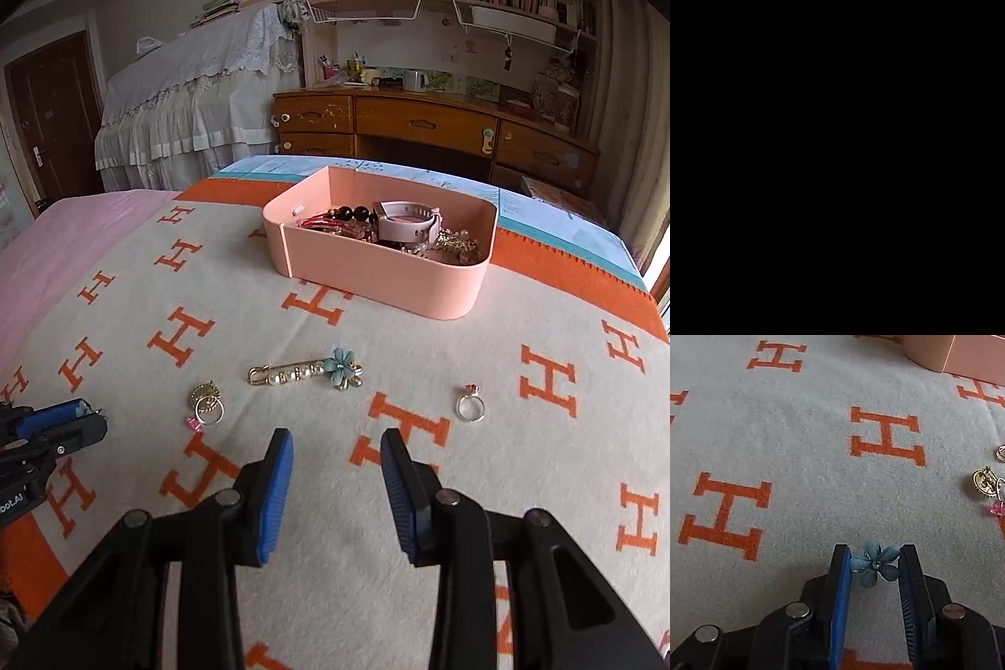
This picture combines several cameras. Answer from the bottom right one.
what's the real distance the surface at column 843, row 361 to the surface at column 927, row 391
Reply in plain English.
It comes to 7.4 cm.
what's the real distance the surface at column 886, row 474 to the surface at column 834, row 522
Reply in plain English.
It comes to 4.2 cm.
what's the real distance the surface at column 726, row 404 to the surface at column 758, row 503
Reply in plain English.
It comes to 8.8 cm.
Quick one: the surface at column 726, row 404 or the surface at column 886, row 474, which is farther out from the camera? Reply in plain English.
The surface at column 726, row 404 lies farther out.
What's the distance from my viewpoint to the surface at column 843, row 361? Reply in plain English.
Maybe 22.4 cm.
